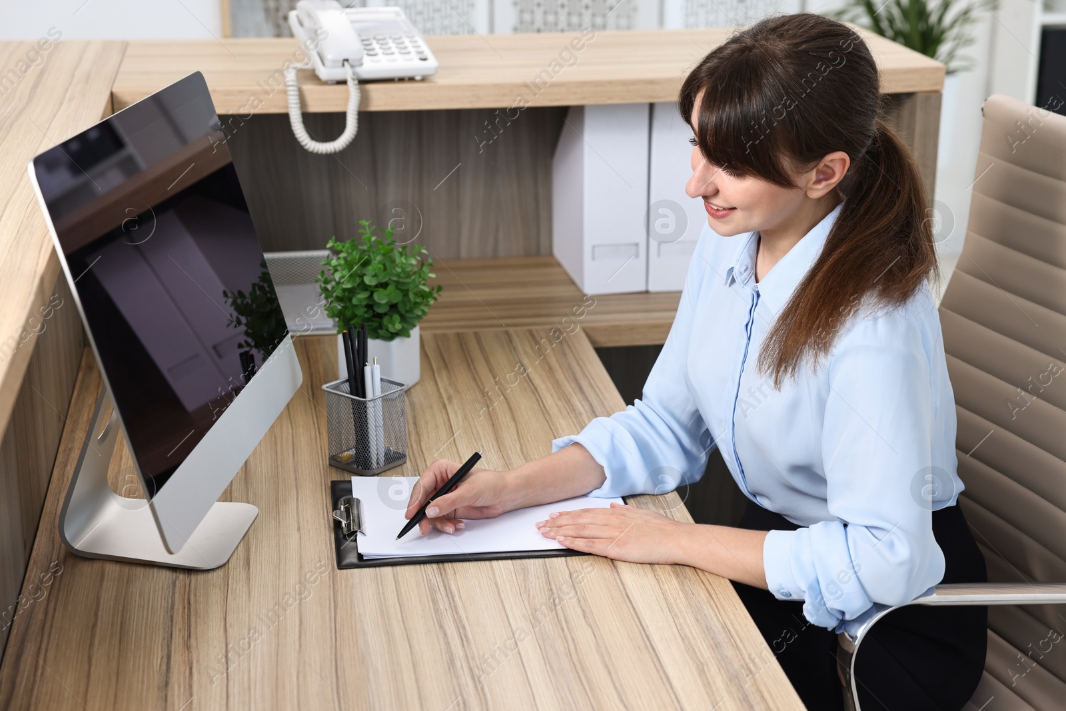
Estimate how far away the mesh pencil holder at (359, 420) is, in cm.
117.0
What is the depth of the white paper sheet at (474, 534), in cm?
104.1
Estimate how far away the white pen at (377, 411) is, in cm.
116.3
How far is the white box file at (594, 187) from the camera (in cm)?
164.4
